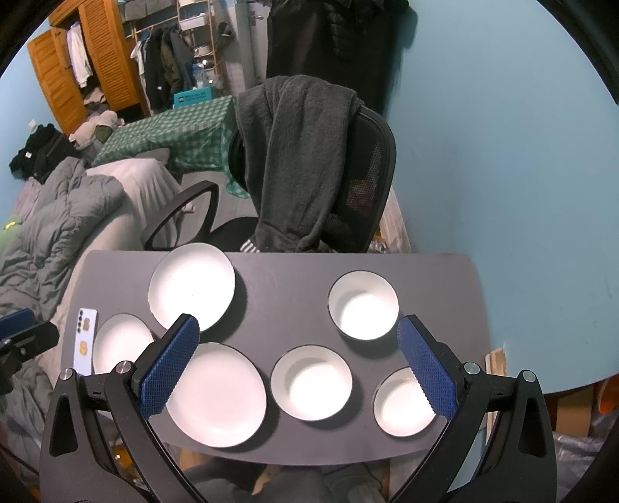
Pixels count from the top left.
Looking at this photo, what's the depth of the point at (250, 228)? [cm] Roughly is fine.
70 cm
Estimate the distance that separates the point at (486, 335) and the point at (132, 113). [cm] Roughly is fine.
269 cm
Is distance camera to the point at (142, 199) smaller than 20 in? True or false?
False
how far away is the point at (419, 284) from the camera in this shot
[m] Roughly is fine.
0.39 m
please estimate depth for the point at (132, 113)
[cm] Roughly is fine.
154 cm
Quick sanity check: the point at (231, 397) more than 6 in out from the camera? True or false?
True
